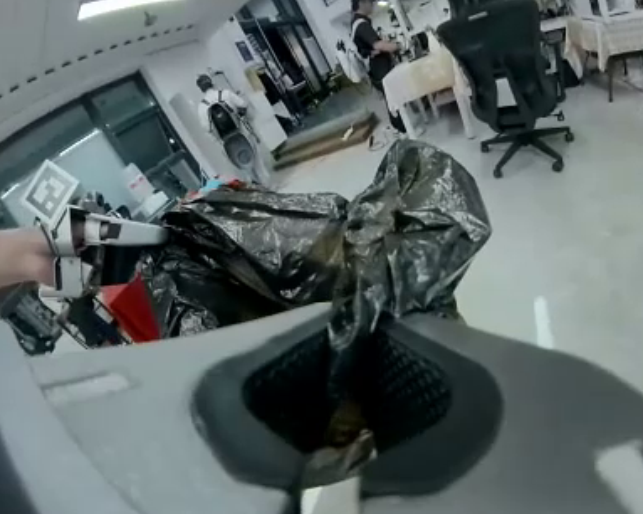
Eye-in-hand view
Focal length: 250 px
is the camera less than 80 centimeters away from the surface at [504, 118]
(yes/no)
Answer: No
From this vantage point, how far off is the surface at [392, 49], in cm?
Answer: 169.6 centimeters
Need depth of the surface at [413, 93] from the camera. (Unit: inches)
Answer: 65.8 inches
